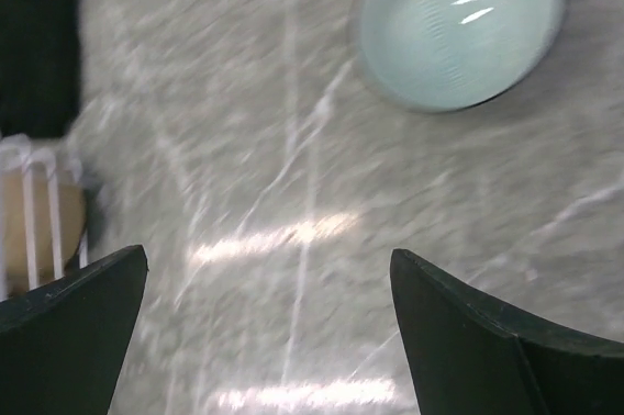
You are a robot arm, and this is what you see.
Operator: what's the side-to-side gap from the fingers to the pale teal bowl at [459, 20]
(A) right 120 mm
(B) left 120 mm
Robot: (A)
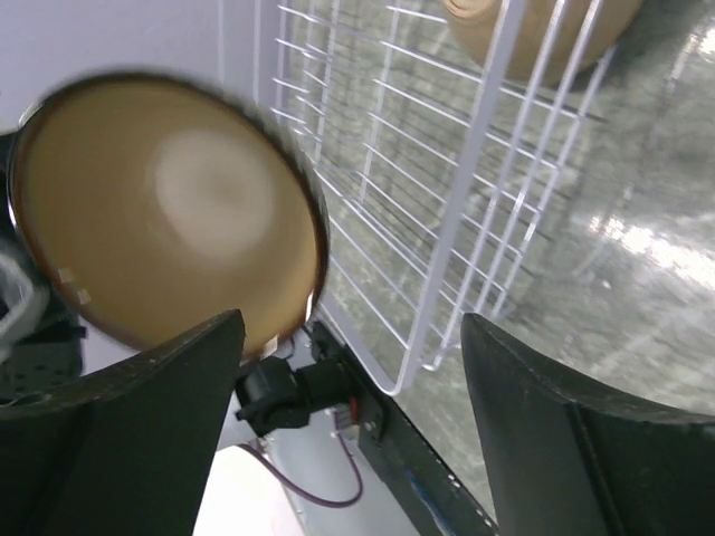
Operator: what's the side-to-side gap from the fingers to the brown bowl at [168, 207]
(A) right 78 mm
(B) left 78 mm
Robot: (B)
